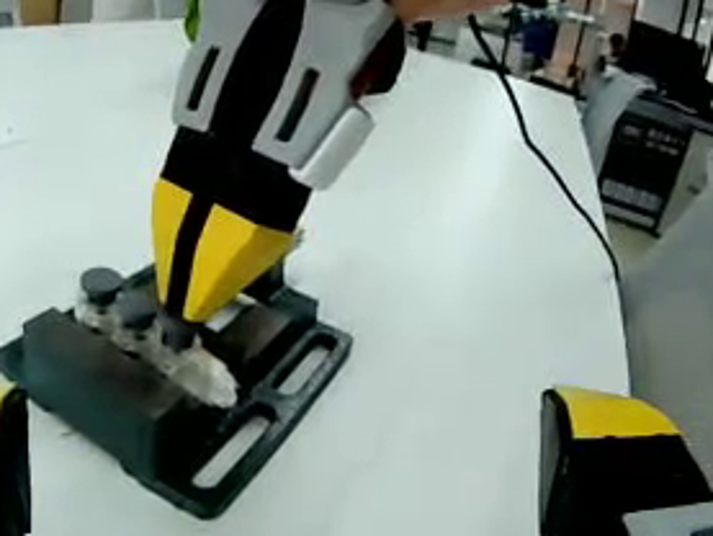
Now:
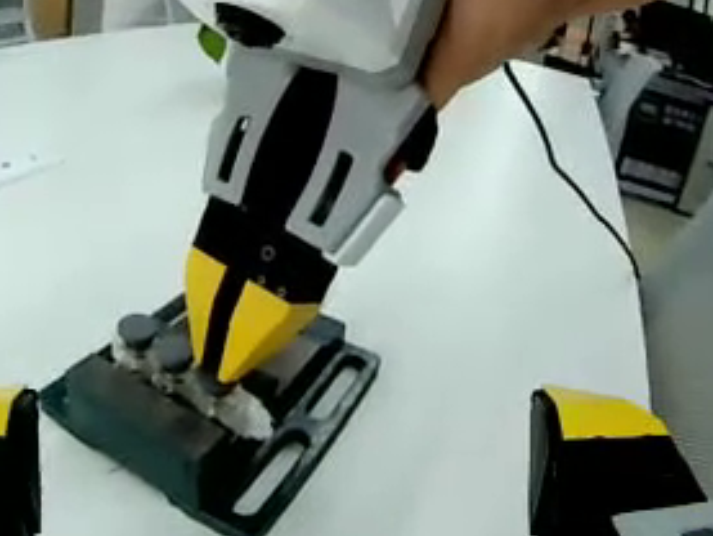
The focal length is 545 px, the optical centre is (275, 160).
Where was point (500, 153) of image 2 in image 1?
[481, 145]
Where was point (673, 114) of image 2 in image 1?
[656, 138]
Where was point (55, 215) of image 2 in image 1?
[29, 185]
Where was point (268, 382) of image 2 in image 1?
[235, 348]
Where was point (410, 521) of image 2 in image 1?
[379, 504]
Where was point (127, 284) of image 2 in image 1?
[91, 251]
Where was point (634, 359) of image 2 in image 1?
[616, 353]
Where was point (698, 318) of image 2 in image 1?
[680, 318]
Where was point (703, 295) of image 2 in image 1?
[685, 295]
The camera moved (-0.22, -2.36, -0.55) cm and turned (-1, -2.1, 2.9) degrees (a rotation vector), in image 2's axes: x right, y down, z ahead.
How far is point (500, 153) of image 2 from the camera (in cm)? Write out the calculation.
Same point in image 1: (481, 145)
Lens distortion: too large to triangulate
Depth by eye: about 75.3 cm
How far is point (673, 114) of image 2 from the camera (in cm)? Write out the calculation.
Same point in image 1: (656, 138)
Lens distortion: too large to triangulate
Depth by eye: about 237.2 cm
